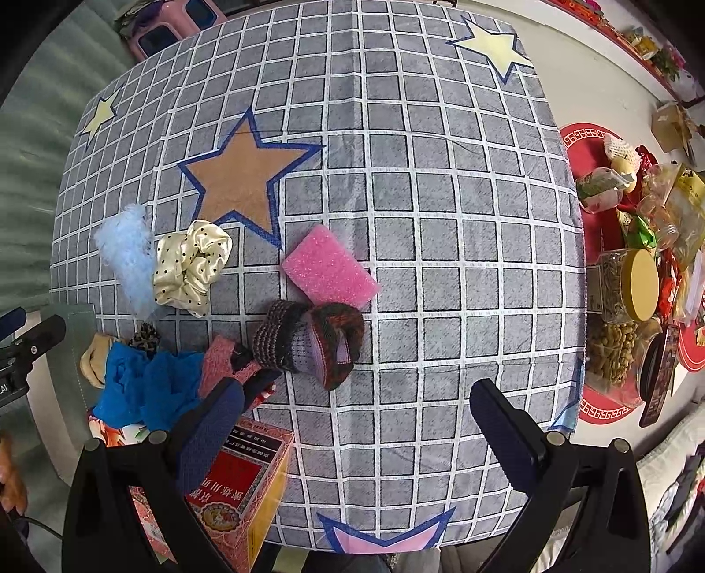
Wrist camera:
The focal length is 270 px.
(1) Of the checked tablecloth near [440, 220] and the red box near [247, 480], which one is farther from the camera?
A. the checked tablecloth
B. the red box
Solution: A.
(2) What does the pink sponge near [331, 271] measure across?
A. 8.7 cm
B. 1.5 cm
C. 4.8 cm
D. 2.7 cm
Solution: C.
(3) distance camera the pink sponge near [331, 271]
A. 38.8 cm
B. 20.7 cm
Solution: B.
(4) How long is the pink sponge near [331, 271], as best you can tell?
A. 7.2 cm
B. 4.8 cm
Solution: A.
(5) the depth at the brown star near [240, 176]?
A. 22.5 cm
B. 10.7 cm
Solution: A.
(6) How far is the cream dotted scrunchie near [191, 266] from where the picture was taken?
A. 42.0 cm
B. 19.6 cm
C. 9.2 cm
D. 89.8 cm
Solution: B.
